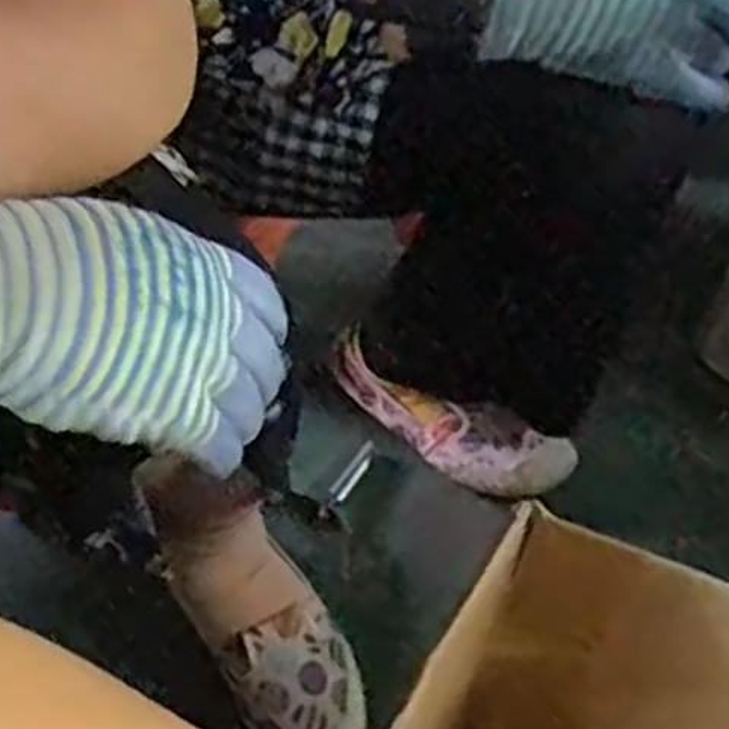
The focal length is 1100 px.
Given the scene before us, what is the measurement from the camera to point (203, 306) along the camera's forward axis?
1.276 ft

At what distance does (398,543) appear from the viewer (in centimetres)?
90.8

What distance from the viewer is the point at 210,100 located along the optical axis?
0.703 meters

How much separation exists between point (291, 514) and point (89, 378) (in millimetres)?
557

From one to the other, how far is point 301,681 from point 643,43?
461mm

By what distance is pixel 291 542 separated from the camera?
888 mm

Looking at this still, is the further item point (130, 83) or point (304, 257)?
point (304, 257)

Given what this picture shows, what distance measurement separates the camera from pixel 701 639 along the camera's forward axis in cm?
48.8

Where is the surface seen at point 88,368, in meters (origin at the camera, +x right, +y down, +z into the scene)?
(-0.090, 0.001, 0.352)

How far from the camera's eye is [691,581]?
1.570 feet

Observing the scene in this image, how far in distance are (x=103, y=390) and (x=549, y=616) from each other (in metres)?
0.242

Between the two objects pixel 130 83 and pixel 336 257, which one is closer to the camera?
pixel 130 83

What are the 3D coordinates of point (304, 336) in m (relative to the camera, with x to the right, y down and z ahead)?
(-0.062, -0.028, 1.119)

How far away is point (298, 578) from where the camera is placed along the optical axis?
820 millimetres

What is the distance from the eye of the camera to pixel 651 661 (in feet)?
1.633

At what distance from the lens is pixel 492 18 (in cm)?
59.4

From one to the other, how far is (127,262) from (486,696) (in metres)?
0.280

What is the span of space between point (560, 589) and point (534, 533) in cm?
3.0

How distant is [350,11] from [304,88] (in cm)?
6.7

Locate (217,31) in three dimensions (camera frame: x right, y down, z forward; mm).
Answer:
(-83, -185, 614)
